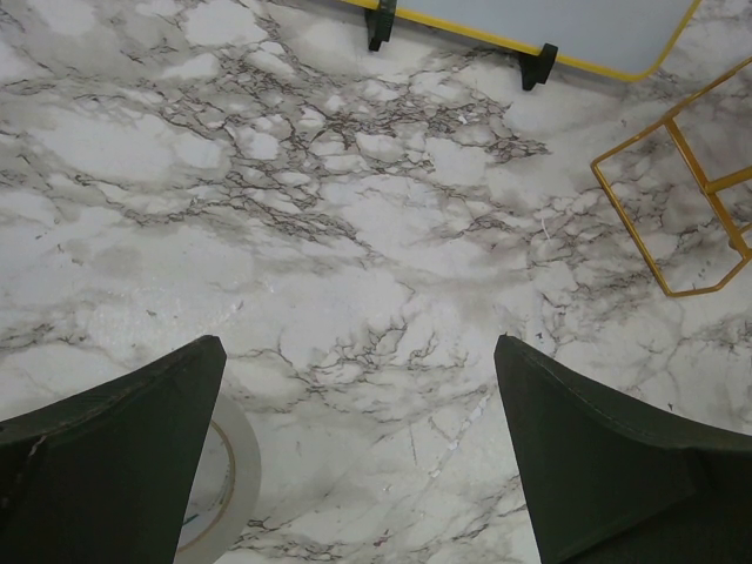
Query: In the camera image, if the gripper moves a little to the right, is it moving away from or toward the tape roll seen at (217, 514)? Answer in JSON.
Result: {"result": "away from"}
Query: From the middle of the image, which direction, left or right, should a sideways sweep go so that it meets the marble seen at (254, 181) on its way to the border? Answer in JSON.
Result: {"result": "left"}
